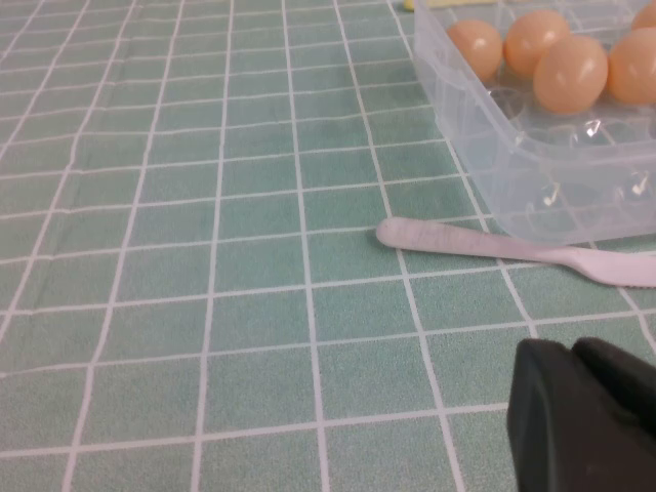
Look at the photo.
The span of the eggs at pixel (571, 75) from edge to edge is 4 cm.
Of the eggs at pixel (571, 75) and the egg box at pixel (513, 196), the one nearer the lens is the egg box.
